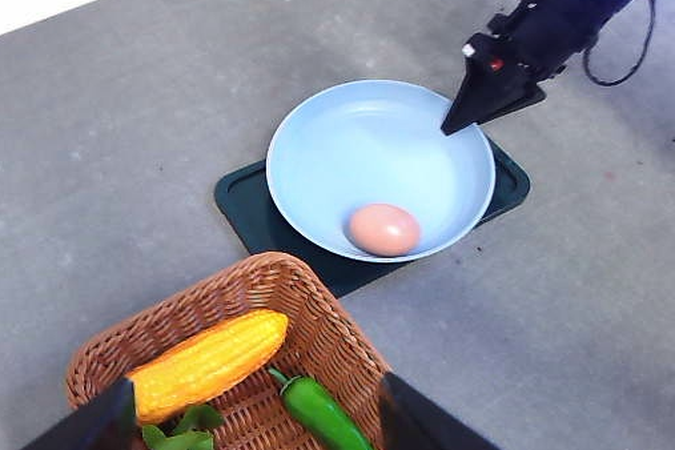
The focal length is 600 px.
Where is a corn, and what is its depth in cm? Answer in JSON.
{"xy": [220, 356], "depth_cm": 43.8}
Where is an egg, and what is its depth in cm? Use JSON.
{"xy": [384, 229], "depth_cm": 51.6}
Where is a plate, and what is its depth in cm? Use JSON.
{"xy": [362, 143], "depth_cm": 62.6}
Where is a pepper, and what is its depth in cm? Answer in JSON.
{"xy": [309, 402], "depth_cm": 43.0}
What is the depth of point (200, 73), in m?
0.699
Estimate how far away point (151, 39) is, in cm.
73.6
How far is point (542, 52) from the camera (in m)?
0.491
